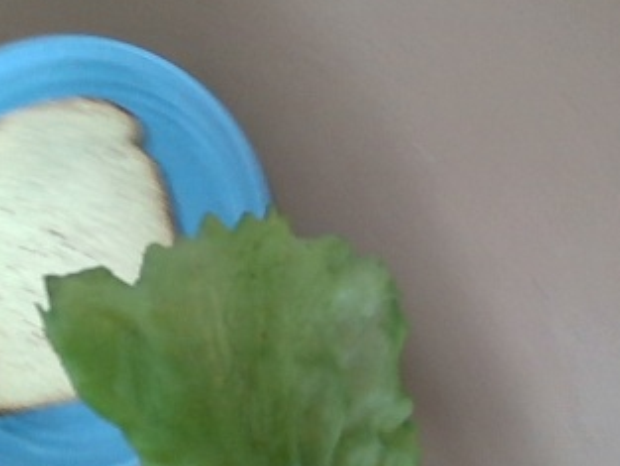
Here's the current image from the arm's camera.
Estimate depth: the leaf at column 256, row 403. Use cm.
about 14.6cm
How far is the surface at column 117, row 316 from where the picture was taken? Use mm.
about 155mm
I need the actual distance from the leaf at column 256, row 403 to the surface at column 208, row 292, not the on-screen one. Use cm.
about 2.4cm
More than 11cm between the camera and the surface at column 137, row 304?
yes
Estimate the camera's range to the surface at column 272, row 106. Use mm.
about 360mm
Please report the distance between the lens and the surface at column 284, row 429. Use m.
about 0.145m
